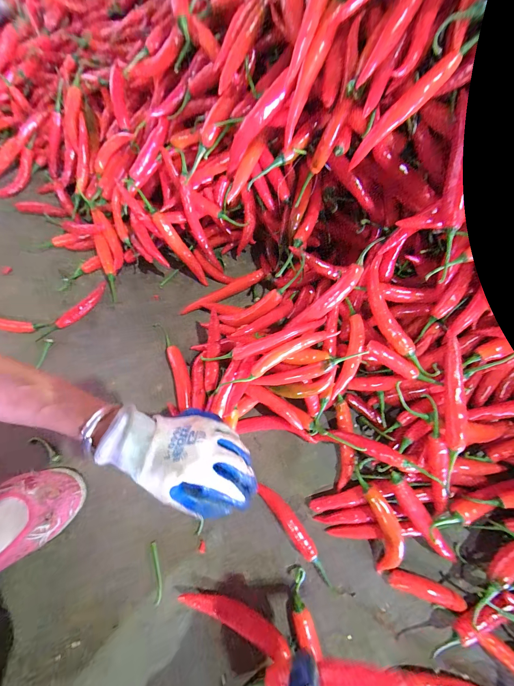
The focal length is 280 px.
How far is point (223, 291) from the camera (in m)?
0.449
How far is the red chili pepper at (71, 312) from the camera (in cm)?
46.6
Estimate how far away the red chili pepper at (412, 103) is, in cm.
26.8
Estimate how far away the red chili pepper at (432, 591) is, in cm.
33.1
